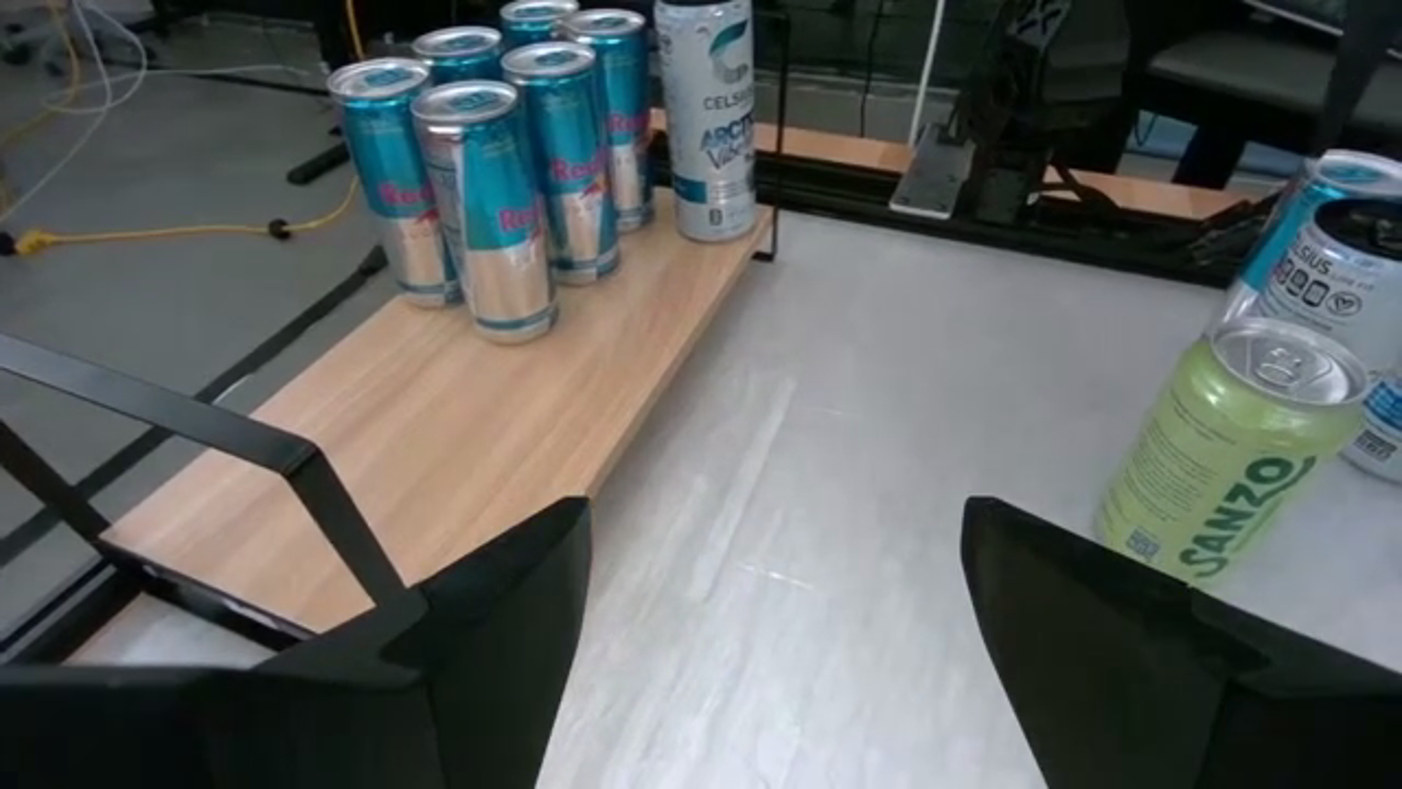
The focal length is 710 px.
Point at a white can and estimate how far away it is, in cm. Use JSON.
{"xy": [697, 150], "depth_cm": 44.6}
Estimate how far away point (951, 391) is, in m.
0.445
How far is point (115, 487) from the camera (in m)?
1.523
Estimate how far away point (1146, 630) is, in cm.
6.6
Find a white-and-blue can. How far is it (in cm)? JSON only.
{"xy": [553, 73], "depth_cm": 37.5}
